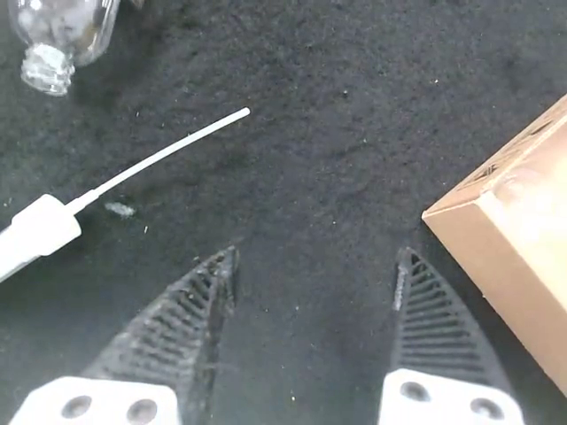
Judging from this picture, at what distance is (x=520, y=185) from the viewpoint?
213 millimetres

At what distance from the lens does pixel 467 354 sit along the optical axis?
0.087 m

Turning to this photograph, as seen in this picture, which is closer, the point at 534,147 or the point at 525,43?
the point at 534,147

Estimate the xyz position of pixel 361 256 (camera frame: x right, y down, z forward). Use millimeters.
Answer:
(41, 25, 201)

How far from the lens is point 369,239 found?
20.2 centimetres

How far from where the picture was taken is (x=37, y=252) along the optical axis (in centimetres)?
18.1

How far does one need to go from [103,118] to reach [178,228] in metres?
0.067

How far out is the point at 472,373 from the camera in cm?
8.4

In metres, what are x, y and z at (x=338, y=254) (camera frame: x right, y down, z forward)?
(0.030, 0.024, 0.200)

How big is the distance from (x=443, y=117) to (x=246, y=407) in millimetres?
177

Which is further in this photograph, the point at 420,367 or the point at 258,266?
the point at 258,266

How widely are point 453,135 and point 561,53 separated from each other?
0.286 feet

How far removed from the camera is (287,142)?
20.7cm

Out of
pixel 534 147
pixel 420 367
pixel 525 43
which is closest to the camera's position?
pixel 420 367

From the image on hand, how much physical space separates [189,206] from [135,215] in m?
0.026

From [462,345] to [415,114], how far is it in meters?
0.153

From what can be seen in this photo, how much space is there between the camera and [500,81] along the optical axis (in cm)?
22.4

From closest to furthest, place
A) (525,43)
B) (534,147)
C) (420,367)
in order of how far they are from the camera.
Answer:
(420,367) < (534,147) < (525,43)

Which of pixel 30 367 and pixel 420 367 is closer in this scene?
pixel 420 367

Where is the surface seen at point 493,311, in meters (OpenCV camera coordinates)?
(0.107, 0.052, 0.201)

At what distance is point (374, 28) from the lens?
0.222 meters

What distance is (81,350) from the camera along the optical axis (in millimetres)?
184

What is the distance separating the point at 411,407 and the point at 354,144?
6.03 inches
